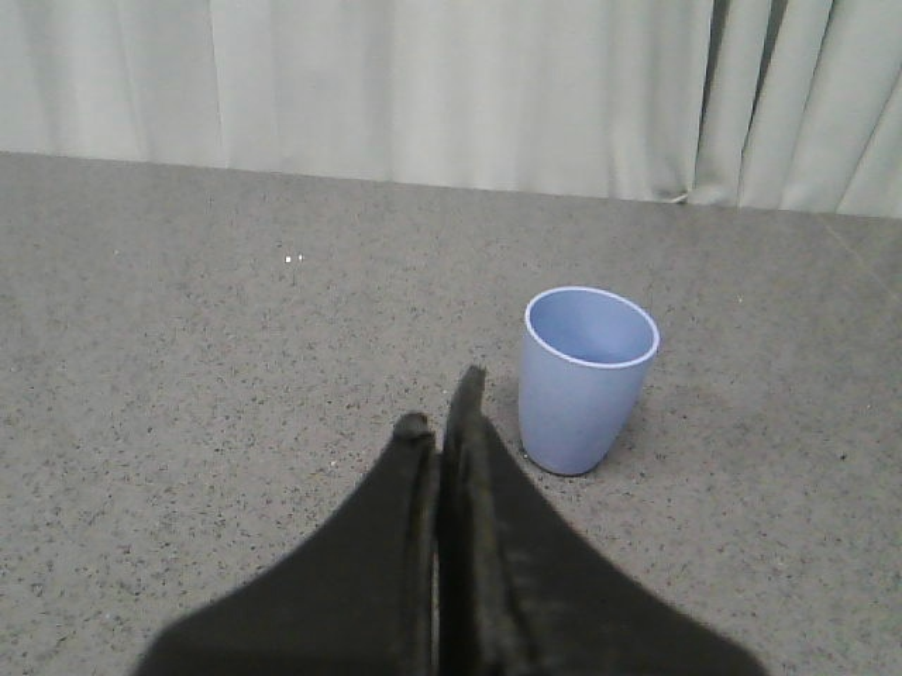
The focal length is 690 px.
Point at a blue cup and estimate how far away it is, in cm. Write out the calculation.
Position in the image: (589, 341)
Edges: (579, 472), (595, 288)
Apparent size = √((595 − 579)² + (472 − 288)²) = 185 px
Actual size ≈ 11.8 cm
Depth = focal length × actual size ÷ apparent size = 690 × 11.8 ÷ 185 = 44.0 cm
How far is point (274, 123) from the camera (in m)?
0.75
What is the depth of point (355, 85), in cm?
72.2
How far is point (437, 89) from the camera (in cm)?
72.6
